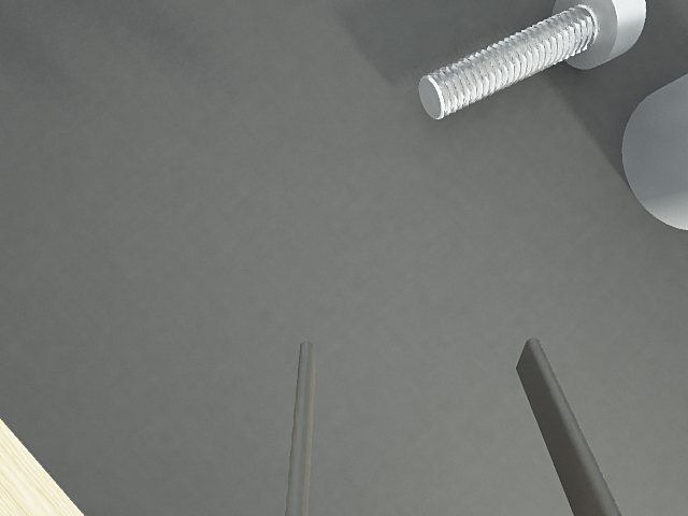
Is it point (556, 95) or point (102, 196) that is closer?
point (102, 196)

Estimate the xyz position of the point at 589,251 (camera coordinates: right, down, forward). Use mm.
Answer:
(121, -3, 208)

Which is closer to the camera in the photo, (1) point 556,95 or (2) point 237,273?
(2) point 237,273

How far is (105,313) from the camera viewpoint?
0.18m

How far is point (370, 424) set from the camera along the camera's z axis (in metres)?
0.19

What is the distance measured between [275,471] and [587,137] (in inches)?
8.64

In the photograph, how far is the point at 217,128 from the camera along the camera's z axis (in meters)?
0.19

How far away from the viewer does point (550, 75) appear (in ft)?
0.69

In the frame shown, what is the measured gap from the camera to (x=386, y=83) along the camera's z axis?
203 mm

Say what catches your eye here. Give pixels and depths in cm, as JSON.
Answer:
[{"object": "bolt", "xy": [536, 52], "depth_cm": 18.2}]

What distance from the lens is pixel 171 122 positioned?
0.19 m

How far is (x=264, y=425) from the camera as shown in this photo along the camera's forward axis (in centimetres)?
18.8

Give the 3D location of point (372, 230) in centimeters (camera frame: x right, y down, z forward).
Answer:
(1.3, -1.3, 19.8)

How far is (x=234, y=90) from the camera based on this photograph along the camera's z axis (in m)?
0.20

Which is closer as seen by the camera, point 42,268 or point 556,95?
point 42,268

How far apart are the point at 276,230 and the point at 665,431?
0.699ft

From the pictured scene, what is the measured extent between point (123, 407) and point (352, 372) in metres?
0.10

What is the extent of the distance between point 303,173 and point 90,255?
0.10m
